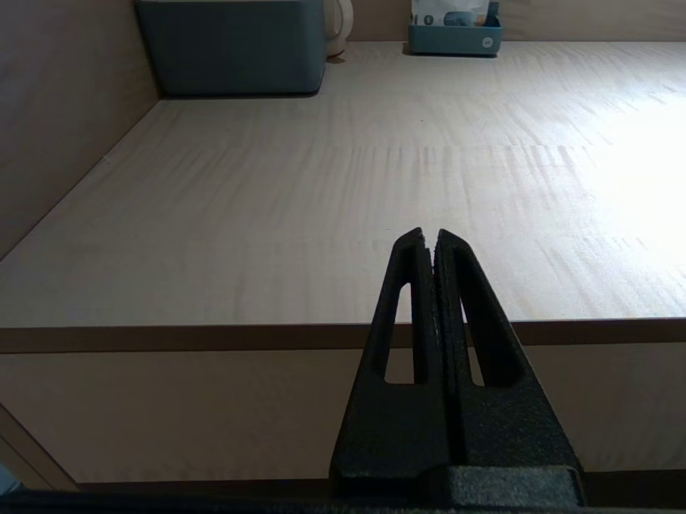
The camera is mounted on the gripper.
does the tabletop near 429,143 sit further than 20 cm away from the lens
(yes/no) -> yes
Please report the distance between the lens and the spot at 606,67. Use a full sentence. -> From where the picture was taken, the spot at 606,67 is about 47.0 cm away.
For this image, determine the depth of the spot at 652,392. Use a full sentence. -> The spot at 652,392 sits 23.0 cm from the camera.
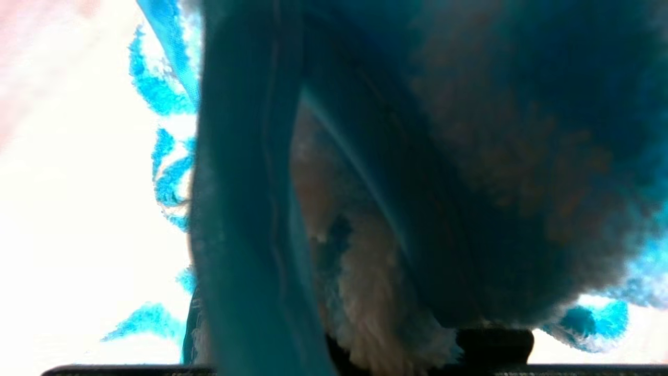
does the spot at 38,215 sit further than 34 cm away from the lens
(yes/no) -> no
Please report the distance between the lens and the spot at 44,145. Use a full sentence. -> From where the picture was taken, the spot at 44,145 is about 13.7 cm away.
For this image, determine the depth of the spot at 30,87. Use a full sentence. -> The spot at 30,87 sits 13.6 cm from the camera.
